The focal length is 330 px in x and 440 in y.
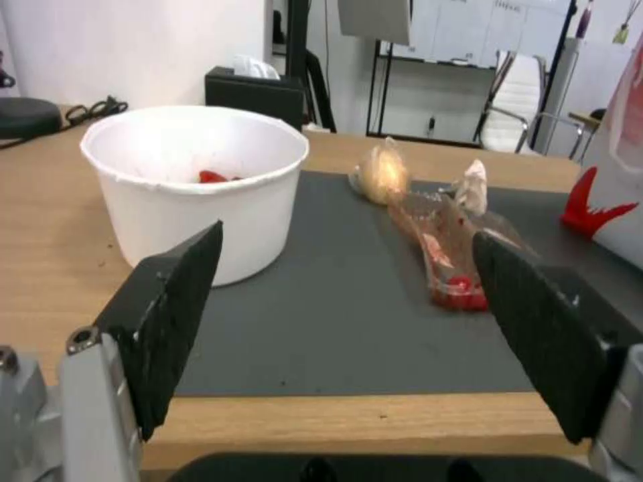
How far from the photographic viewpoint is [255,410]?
0.249 meters

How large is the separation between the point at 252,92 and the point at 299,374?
527mm

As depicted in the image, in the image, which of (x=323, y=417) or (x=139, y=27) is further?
(x=139, y=27)

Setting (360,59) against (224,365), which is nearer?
(224,365)

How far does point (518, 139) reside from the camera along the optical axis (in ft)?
7.411

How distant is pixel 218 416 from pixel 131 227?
0.511 ft

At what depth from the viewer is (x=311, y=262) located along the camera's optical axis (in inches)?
15.53

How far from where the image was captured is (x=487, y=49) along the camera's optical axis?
2.911m

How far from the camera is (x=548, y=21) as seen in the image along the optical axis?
2.955 meters

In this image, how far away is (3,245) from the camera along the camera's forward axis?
1.144 ft

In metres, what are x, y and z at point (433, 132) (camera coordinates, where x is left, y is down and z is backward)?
(-1.140, -0.844, -3.301)

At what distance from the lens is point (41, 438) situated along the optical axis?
0.234 feet

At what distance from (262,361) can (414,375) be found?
0.437ft

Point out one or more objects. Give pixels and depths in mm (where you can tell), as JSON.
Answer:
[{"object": "white bowl", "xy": [193, 181]}, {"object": "knotted yellowish bag", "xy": [381, 175], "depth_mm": 505}]

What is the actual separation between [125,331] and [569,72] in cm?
406.1

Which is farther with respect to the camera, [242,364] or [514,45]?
[514,45]

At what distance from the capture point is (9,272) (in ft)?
1.049

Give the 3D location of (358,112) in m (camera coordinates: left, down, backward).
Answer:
(-0.353, -0.950, -3.136)
